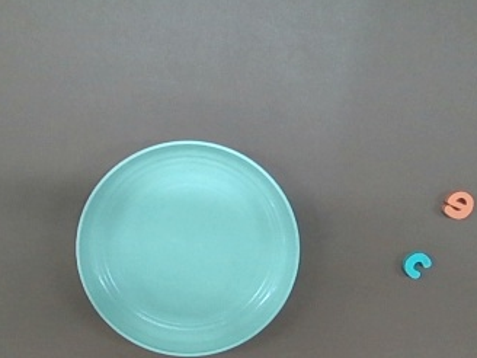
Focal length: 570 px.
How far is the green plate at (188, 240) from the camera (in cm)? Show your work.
Real size ≈ 19.6 cm
Edge pixels: (76, 248), (298, 248)
Apparent size = 298 - 76 = 222 px
Depth = focal length * real size / apparent size = 570 * 19.6 / 222 = 50.3 cm
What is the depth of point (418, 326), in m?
0.544
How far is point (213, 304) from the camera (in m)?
0.529
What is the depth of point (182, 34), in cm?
47.8
